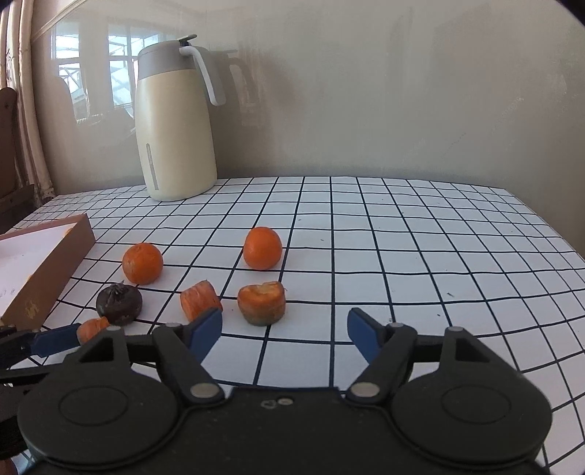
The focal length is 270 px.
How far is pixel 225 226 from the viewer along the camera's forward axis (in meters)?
0.339

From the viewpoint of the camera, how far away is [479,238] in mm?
279

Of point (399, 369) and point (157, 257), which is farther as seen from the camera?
point (157, 257)

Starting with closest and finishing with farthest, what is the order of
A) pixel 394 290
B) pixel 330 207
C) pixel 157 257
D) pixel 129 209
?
pixel 394 290 → pixel 157 257 → pixel 330 207 → pixel 129 209

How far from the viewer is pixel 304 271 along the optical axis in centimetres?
25.3

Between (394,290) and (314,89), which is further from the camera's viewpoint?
(314,89)

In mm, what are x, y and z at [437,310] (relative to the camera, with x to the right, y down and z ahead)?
(125, 51, 195)

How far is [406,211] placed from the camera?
349mm

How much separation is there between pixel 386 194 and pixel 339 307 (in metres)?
0.258

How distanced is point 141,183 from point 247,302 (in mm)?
535

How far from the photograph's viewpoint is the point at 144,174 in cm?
42.1

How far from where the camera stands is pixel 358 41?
1.202 feet

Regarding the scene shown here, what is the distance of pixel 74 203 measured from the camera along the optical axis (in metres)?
0.498

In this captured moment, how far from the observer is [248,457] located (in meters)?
0.038

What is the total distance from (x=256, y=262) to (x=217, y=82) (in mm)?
293

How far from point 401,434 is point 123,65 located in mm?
706

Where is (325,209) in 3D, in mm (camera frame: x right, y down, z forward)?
(54, -53, 365)

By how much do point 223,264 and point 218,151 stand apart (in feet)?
1.086

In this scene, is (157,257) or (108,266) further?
(108,266)

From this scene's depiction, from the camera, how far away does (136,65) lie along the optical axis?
0.428 meters

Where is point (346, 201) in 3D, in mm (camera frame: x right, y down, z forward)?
(87, -67, 383)

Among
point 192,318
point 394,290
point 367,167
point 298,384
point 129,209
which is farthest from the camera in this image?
point 367,167

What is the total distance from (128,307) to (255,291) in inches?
4.09
